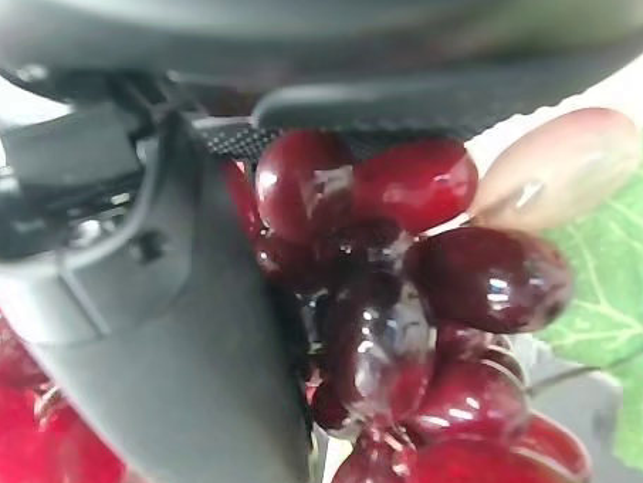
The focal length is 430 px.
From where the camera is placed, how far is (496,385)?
0.09 metres

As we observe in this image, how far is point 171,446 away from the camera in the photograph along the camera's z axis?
0.211 ft

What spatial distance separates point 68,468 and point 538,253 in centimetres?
10.4

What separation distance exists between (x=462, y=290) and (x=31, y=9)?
0.259 feet

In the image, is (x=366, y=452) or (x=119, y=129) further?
(x=366, y=452)

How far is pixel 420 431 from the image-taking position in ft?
0.30

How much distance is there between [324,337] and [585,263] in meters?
0.11

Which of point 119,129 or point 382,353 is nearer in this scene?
point 119,129

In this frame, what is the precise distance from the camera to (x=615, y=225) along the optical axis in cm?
14.7

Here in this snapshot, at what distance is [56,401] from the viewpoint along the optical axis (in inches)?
3.40

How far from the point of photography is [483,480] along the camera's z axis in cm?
7.9

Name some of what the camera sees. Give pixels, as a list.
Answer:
- berries [453,358]

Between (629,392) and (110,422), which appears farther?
(629,392)

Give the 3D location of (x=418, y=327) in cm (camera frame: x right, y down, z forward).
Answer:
(1.7, 1.5, 7.7)

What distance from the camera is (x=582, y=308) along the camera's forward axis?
0.492 ft

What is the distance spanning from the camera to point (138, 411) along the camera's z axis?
0.06 meters

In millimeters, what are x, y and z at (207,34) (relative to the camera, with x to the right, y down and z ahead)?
(-12, -22, 47)
